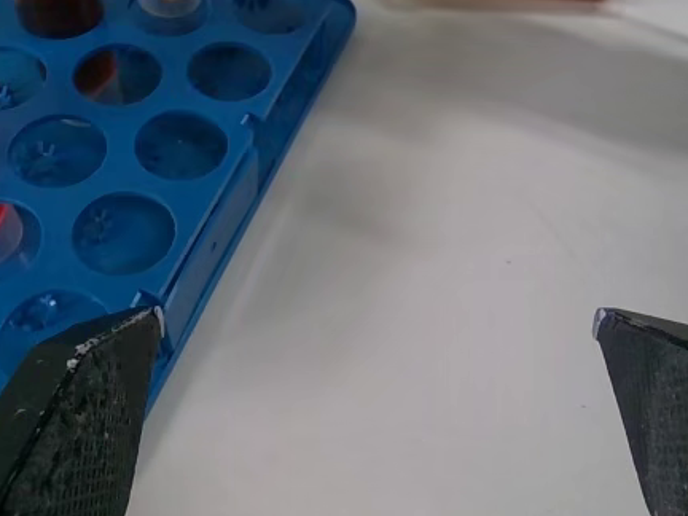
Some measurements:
Pick the nearer of the spot at (612, 72) and the spot at (50, 80). The spot at (50, 80).
How much is the distance from the spot at (448, 360) to the spot at (355, 336)? Use mm. 32 mm.
Would the spot at (249, 317) be more than 400 mm from the camera in this shot? (yes/no) No.
What's the camera's distance to the spot at (355, 336)? Use mm. 212 mm.
How far away from the viewer does the spot at (448, 360) sit? Use mm. 211 mm.
